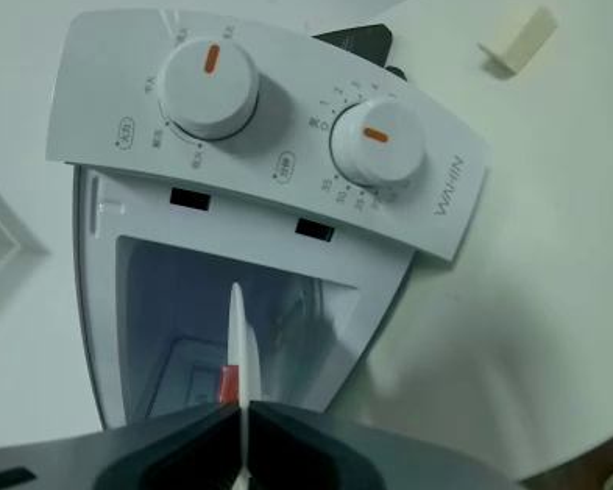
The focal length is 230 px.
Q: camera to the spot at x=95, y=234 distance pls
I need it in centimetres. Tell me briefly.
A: Somewhere near 11.0 centimeters.
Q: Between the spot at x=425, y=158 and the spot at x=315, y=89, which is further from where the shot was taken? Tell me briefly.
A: The spot at x=425, y=158 is the farther one.
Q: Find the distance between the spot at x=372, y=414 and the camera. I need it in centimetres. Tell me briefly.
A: About 16.4 centimeters from the camera.
